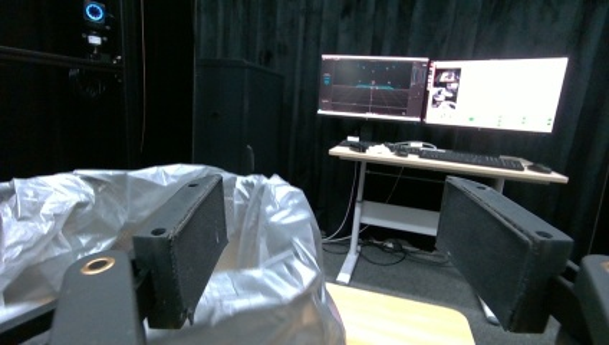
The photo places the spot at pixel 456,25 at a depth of 181 cm.
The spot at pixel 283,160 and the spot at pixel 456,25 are 138 cm apart.
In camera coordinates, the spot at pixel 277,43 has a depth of 218 cm.
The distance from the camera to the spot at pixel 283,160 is 229 cm.
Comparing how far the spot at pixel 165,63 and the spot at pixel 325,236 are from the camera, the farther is the spot at pixel 325,236.
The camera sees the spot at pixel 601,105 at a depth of 164 cm.
